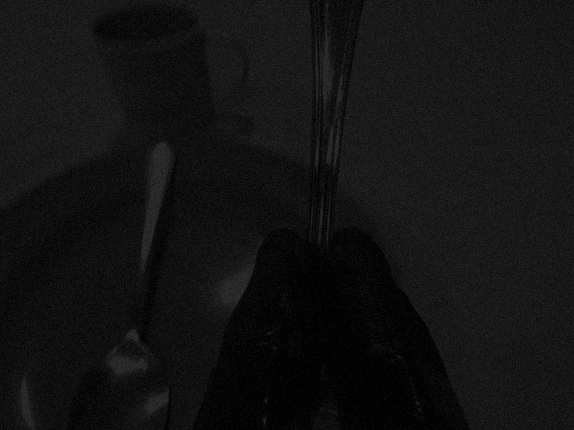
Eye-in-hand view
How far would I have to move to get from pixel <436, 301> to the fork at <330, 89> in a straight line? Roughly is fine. around 6 in
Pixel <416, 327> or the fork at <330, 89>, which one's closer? pixel <416, 327>
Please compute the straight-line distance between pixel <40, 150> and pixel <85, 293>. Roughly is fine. around 6 in
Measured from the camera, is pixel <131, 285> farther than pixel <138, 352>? yes
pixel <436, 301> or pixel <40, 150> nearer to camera pixel <436, 301>
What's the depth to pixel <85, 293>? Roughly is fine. around 8 in
